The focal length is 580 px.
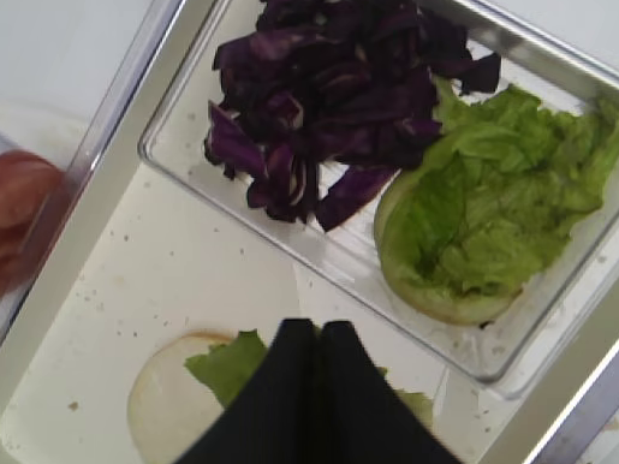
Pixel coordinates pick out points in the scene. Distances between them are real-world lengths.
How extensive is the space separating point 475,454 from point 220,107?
21.3cm

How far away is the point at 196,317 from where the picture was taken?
1.074 feet

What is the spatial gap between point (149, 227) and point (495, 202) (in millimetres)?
185

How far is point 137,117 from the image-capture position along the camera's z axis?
12.03 inches

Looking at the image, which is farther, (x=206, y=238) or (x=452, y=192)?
(x=206, y=238)

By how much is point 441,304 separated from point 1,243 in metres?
0.221

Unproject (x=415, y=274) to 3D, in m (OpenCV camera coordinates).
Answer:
(0.046, 0.019, 0.257)

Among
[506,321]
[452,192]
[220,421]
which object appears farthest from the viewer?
[506,321]

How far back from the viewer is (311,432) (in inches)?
4.25

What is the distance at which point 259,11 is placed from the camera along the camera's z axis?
0.297 meters

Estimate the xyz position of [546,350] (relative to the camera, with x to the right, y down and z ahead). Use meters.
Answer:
(0.113, 0.056, 0.283)

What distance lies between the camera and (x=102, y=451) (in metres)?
0.352

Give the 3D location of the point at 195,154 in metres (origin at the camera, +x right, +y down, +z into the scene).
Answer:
(-0.062, -0.042, 0.317)

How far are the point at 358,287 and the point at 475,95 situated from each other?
111 millimetres

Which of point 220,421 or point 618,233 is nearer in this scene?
point 220,421

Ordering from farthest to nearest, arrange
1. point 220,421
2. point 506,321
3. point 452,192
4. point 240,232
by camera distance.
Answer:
point 240,232 > point 506,321 > point 452,192 > point 220,421

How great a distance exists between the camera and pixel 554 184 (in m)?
0.253

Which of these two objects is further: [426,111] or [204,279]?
[204,279]

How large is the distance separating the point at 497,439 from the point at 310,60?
205mm

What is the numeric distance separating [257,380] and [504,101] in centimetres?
21.4

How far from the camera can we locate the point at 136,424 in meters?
0.330

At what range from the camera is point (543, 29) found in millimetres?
267

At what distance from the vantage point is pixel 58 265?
0.327 meters
